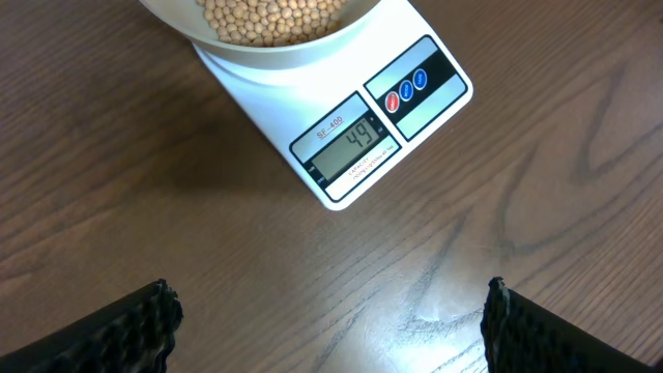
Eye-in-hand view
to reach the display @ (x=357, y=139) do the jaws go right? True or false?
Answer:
True.
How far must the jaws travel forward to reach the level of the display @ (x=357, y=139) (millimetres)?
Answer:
172 mm.
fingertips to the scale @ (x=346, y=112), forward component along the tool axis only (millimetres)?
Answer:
179 mm.
